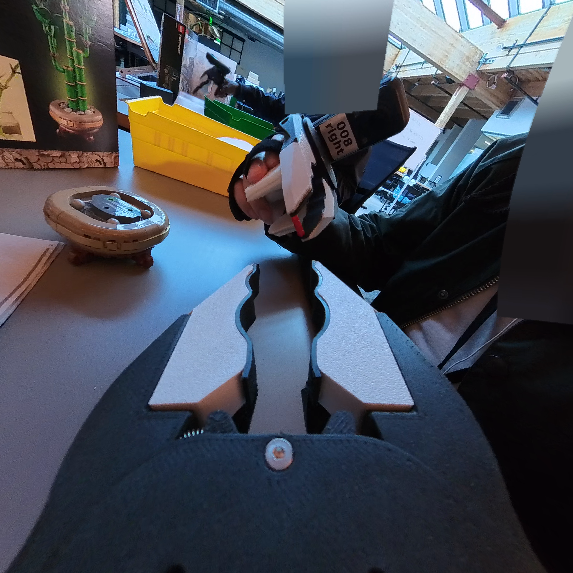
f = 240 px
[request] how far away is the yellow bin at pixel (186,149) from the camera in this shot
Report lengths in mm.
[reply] 449 mm.
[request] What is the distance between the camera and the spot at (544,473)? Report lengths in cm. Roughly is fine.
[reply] 18 cm.
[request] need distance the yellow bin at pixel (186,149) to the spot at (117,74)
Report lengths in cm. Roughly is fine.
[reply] 100 cm.
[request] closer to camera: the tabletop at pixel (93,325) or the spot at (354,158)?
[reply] The tabletop at pixel (93,325).
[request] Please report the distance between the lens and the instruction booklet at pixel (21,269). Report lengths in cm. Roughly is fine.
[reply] 21 cm.
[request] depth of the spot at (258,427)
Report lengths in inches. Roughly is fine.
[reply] 7 in.
